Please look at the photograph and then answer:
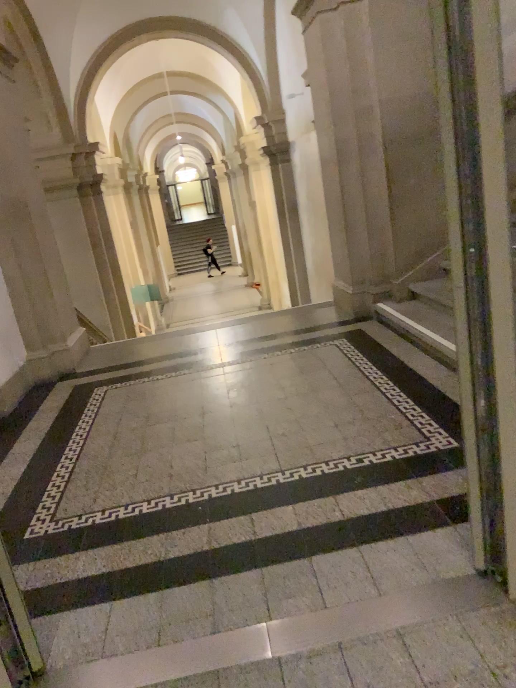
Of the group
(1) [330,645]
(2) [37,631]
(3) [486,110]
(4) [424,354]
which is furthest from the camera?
(4) [424,354]

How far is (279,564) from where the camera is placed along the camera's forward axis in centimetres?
229

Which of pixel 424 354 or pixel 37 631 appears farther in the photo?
pixel 424 354

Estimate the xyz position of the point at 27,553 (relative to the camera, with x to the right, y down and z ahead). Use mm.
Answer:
(-1064, 1006, 2645)

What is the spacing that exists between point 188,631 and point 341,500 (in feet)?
3.10

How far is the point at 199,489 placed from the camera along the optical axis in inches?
117

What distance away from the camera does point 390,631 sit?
1.87 meters

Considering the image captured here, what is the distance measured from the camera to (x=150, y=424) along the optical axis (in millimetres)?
3932

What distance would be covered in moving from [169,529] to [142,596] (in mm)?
446

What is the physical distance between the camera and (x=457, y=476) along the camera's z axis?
8.79 feet

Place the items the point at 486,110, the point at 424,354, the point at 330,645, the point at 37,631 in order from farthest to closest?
the point at 424,354 → the point at 37,631 → the point at 330,645 → the point at 486,110

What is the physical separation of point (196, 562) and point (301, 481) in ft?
2.37

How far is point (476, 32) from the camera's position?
154cm

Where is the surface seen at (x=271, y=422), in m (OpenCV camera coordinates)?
(0.09, 0.55, 3.65)

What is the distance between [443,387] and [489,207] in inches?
90.8

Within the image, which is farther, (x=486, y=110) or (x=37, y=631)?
(x=37, y=631)

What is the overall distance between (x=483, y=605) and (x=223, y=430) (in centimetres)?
202

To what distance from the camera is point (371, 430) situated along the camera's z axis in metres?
3.31

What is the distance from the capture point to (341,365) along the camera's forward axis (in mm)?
4461

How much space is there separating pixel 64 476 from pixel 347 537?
71.3 inches

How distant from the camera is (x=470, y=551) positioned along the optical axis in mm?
2080

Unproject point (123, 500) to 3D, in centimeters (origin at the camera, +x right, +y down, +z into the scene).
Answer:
(-70, 86, 300)
